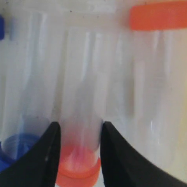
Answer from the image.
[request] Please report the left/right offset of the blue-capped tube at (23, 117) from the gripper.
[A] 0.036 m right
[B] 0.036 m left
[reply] [B] 0.036 m left
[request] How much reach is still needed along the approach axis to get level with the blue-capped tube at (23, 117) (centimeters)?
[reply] 0.7 cm
